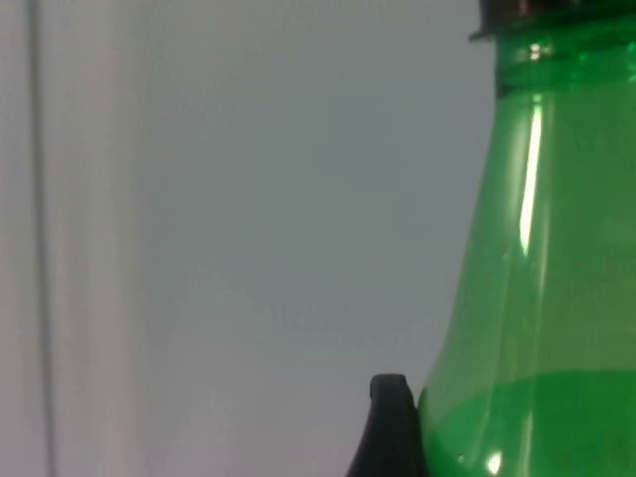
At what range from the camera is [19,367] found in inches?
15.28

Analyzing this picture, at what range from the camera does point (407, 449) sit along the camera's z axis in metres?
0.084

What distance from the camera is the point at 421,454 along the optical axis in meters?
0.083

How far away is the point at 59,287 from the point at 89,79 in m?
0.124

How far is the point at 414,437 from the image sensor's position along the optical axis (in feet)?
0.289

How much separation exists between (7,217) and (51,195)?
0.131ft

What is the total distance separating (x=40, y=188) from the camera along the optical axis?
1.166 feet

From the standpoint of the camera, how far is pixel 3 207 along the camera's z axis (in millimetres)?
368

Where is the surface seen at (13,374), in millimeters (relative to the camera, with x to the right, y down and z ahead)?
(-196, 79, 391)

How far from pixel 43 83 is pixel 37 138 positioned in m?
0.031

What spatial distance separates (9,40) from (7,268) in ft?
0.440

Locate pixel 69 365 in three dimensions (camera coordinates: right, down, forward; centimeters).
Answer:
(-15.2, 7.0, 37.0)

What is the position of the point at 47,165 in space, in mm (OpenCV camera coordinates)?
(-156, -48, 349)

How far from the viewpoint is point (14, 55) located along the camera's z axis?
34.5 centimetres

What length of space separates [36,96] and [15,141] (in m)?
0.030

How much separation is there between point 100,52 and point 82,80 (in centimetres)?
2.0

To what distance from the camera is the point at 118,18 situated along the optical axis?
0.305 metres

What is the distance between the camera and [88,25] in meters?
0.316
